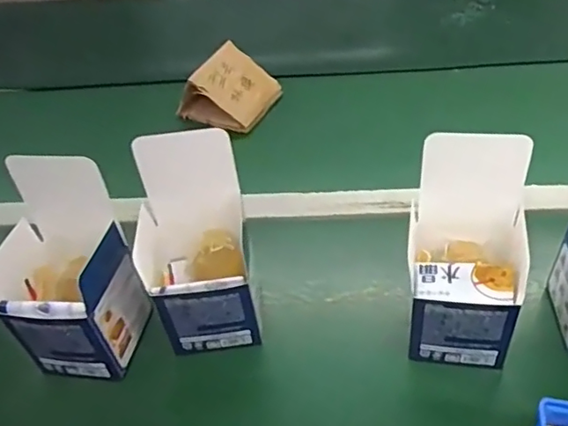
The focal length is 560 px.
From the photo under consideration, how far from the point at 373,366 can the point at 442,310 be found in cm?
10.6

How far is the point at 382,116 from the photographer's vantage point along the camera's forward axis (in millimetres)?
810

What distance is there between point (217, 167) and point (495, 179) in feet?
0.746

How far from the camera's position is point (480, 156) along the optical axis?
1.419 ft

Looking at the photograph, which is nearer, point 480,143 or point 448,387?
point 480,143

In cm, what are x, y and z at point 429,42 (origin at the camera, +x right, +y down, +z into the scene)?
(24.9, -29.2, 95.2)

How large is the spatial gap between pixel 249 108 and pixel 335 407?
425 mm

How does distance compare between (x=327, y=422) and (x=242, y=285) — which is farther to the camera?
(x=327, y=422)

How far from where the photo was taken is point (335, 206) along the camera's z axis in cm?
65.6

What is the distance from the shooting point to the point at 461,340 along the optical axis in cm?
45.9

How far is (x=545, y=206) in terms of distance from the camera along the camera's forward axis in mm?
618

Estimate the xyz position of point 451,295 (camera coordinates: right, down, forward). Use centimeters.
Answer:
(13.6, 6.7, 45.1)

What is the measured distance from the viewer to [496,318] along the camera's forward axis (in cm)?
43.3

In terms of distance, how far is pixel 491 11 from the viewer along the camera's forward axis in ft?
3.019

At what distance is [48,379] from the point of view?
0.523 metres

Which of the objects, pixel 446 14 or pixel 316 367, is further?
pixel 446 14

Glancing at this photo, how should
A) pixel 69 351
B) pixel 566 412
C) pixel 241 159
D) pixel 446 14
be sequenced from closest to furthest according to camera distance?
pixel 566 412, pixel 69 351, pixel 241 159, pixel 446 14

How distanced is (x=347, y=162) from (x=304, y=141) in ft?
0.231

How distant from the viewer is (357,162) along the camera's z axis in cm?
81.3

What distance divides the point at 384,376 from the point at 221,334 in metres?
0.152

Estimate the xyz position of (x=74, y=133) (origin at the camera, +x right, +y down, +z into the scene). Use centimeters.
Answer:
(-38.5, -14.7, 105.1)

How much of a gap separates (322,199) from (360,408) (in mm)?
245

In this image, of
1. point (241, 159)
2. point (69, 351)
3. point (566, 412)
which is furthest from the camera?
point (241, 159)
